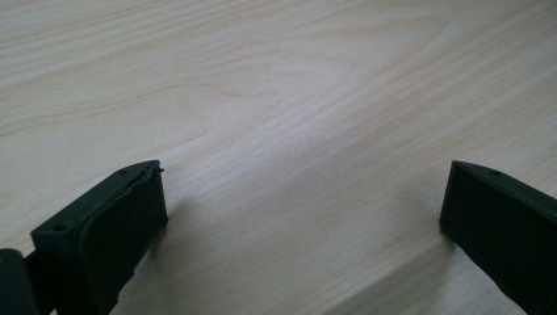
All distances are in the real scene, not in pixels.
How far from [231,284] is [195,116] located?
0.214ft

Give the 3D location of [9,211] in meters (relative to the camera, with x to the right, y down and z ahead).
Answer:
(-0.093, 0.019, 0.098)

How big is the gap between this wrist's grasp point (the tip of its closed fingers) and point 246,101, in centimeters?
3.9

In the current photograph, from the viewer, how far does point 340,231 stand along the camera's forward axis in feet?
0.32

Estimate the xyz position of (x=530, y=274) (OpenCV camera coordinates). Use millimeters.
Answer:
(50, 23, 56)

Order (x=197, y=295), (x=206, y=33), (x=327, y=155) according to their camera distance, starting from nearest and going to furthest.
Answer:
(x=197, y=295) → (x=327, y=155) → (x=206, y=33)

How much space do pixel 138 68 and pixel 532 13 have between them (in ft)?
0.64

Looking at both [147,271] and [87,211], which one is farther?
[147,271]

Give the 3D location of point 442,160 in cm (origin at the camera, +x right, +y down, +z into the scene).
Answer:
(6.2, 0.1, 10.8)

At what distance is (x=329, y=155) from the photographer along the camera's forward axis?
4.27 inches

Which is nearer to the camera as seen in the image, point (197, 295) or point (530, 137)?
point (197, 295)

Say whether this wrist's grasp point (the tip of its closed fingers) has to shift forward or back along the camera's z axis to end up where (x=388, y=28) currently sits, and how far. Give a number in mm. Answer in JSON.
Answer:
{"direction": "forward", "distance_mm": 25}

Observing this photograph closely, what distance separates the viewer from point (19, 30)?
5.37 inches

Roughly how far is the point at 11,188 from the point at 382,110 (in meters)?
0.14

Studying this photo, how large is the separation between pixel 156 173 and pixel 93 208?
22mm

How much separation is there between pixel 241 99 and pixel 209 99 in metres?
0.01

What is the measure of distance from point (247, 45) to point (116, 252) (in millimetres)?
102

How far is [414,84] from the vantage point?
4.85 inches

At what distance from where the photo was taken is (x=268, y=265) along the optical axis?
0.300ft

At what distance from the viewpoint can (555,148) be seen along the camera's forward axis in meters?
0.11

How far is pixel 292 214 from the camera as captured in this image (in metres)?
0.10

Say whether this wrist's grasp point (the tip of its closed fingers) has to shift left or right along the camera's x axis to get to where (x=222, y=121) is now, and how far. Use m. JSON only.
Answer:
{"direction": "left", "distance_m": 0.032}

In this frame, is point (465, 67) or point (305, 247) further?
point (465, 67)

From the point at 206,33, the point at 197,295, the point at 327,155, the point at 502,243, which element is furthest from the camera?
the point at 206,33

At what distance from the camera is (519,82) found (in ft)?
0.41

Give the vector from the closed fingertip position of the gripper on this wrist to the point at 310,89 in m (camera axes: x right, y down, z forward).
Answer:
(0.004, -0.036, 0.008)

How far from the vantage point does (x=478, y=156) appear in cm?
10.8
